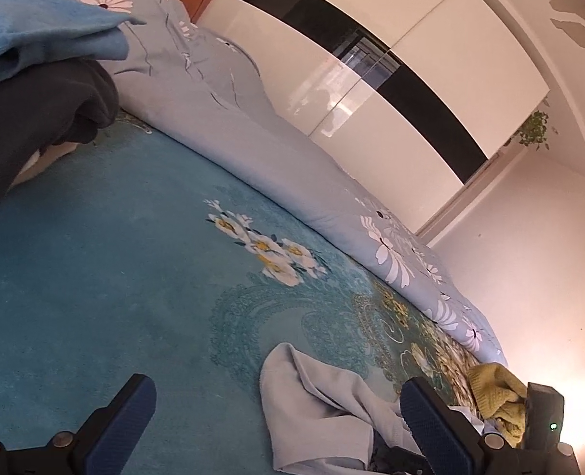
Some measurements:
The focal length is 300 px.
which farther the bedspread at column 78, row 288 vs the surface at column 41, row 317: The bedspread at column 78, row 288
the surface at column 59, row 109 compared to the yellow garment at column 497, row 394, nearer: The surface at column 59, row 109
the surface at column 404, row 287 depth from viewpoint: 70.4 centimeters
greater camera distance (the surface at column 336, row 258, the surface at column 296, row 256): The surface at column 336, row 258
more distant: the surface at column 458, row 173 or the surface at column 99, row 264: The surface at column 458, row 173
